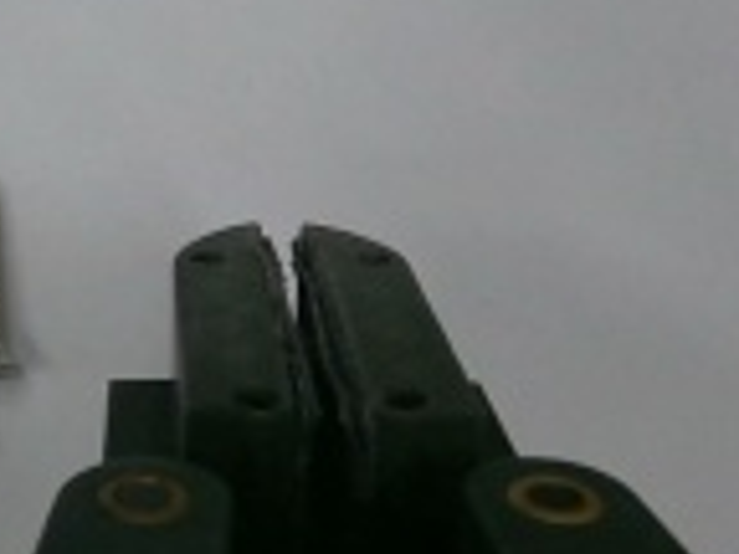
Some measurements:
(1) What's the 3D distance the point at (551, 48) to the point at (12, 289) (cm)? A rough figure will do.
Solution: 7 centimetres.
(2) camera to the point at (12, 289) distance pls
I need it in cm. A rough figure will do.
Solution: 13 centimetres.
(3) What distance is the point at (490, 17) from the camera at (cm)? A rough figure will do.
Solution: 14 centimetres.
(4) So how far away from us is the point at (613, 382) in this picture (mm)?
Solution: 135 millimetres.
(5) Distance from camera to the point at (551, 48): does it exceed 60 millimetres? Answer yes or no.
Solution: Yes.
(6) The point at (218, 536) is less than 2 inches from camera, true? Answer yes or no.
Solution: No.
